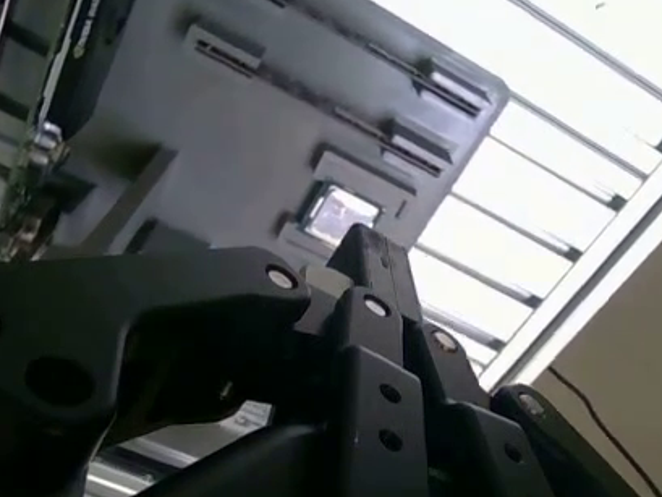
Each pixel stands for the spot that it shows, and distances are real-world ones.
(1) Tell me how far it is between pixel (547, 206) and pixel (146, 238). Answer in a sentence.
Solution: Between pixel (547, 206) and pixel (146, 238), the distance is 22.9 cm.
(2) Pixel (591, 80) vs pixel (337, 306): is the first one nearer the camera? Return a boolean.
Solution: false
(3) Does the gap between the lens and pixel (547, 206) exceed 20 cm? Return a boolean.
Solution: true
(4) I'm wondering how far pixel (415, 246) is from pixel (591, 80). Answer in a sentence.
Solution: As the crow flies, pixel (591, 80) to pixel (415, 246) is 13.3 cm.
(5) If I'm looking through this camera, how far away is pixel (123, 227)? Answer in a sentence.
Solution: Pixel (123, 227) is at a depth of 27.4 cm.
